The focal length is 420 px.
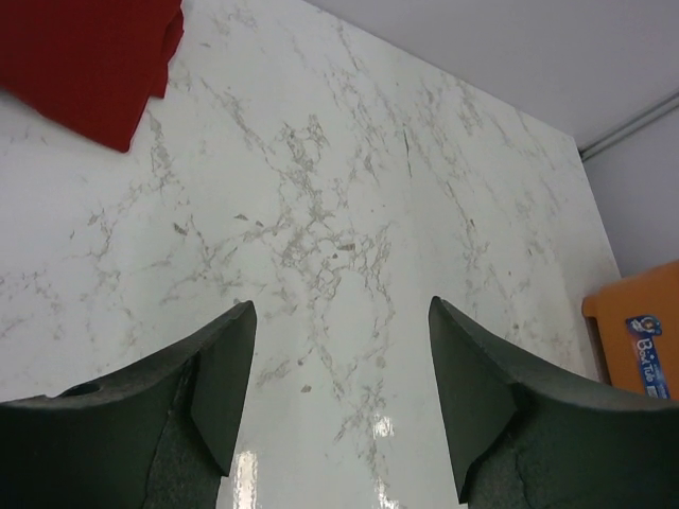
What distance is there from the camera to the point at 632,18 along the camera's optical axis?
0.675m

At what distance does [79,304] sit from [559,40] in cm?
80.8

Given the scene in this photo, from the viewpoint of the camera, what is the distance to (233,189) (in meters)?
0.436

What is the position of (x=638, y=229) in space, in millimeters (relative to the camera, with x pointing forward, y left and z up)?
(860, -613, 56)

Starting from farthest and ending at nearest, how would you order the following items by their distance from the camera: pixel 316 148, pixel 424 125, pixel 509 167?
1. pixel 509 167
2. pixel 424 125
3. pixel 316 148

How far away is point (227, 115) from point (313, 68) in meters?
0.171

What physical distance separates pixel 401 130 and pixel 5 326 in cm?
52.0

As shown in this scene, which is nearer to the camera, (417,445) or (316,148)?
(417,445)

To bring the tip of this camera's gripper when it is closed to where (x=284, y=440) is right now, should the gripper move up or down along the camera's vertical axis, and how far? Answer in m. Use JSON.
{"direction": "down", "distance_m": 0.145}

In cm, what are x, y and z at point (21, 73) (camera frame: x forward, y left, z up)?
(34.9, 27.4, 15.5)

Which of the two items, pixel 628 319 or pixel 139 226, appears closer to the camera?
pixel 139 226

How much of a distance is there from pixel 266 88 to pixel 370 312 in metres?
0.303

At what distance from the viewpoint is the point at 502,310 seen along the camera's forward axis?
584mm

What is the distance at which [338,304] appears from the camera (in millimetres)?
450

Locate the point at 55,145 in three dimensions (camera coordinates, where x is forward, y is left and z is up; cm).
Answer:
(36.1, 25.4, 9.7)

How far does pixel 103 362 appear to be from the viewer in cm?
31.9

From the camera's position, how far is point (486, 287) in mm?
584

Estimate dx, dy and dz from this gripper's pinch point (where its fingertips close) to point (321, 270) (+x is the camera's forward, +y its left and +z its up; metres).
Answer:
(0.305, 0.024, 0.003)

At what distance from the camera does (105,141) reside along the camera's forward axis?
37.6cm

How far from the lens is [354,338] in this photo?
0.443 metres

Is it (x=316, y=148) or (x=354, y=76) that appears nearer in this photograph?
(x=316, y=148)

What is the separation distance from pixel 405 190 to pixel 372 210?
0.075 m

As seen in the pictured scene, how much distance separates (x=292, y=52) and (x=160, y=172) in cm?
27.6

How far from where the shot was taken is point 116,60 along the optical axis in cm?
40.0

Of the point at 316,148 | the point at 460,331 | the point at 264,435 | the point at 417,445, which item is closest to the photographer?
the point at 460,331

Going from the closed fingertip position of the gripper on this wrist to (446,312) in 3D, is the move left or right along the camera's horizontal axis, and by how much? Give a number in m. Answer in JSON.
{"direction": "right", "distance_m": 0.032}

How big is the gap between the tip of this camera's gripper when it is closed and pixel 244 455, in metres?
0.259
